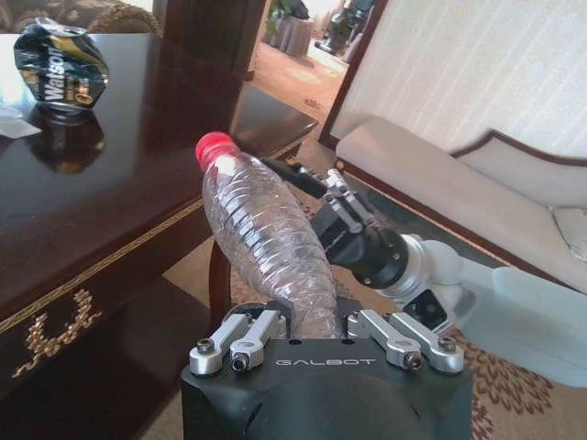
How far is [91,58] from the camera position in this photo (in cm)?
45.0

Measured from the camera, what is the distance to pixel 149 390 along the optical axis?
0.918 metres

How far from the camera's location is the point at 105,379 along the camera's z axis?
88.9cm

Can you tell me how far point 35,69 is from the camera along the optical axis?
43.3 centimetres

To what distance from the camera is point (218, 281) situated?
3.248 ft

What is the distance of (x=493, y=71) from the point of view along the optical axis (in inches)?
80.00

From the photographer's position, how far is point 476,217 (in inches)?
69.60

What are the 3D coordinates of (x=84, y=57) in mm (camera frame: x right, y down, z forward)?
(-261, -209, 446)

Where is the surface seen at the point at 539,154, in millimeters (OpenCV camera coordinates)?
(1415, -404, 2059)

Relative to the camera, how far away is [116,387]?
0.891 meters

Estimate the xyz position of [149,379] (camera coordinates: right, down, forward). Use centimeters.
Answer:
(-37.8, 40.3, 93.4)

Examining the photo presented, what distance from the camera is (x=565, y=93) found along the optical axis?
1.928 metres
